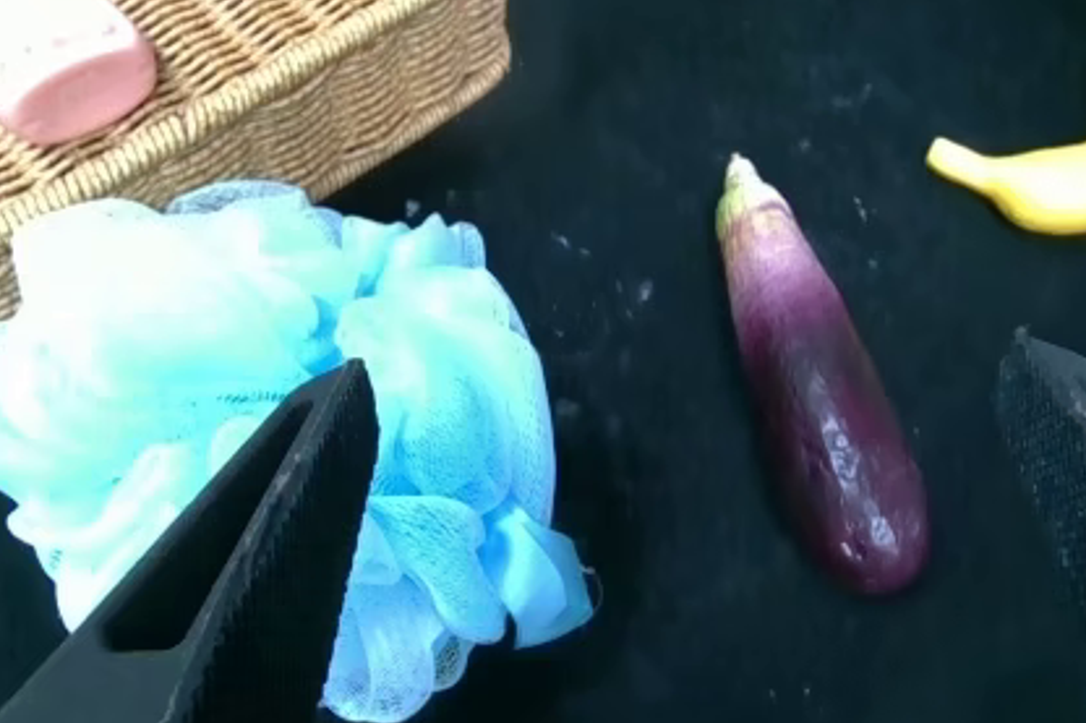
Question: If the purple eggplant were moved slightly rightward in the frame, would it get farther from the banana in the image?
Answer: No.

Question: For a person standing opposite the camera and facing it, which side of the purple eggplant is the banana on from their point of view, right or left?
Answer: Left.

Question: Taking the top-left corner as the origin, which would have the minimum y pixel coordinate, the purple eggplant or the banana?
Answer: The banana.

